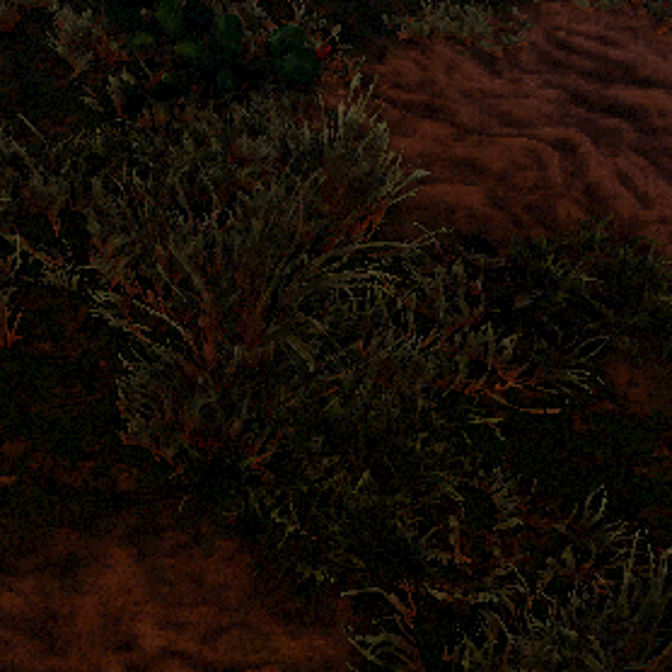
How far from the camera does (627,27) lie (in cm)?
457

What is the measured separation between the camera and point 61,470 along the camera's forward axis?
1874mm

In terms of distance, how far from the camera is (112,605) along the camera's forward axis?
1.63 metres

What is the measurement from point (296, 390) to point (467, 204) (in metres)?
1.25

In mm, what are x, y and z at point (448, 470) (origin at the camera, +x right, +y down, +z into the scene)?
(268, 338, 1902)

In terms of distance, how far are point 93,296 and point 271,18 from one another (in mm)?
2351

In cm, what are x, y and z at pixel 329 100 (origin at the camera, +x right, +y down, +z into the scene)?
(-4, -100, 348)

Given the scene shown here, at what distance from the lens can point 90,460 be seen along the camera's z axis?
1906 millimetres

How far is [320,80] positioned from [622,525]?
2423mm

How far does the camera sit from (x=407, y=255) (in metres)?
2.55

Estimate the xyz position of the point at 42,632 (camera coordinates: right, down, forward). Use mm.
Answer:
(-636, 643, 1566)

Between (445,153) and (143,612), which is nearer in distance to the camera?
(143,612)

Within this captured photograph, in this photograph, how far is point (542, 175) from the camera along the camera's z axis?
3244mm

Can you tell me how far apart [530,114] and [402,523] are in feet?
7.70

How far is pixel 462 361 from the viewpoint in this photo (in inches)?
88.6

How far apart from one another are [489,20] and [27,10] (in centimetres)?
237

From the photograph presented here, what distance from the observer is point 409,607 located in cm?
172

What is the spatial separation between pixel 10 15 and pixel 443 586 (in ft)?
10.7

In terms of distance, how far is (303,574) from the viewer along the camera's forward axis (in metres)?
1.75
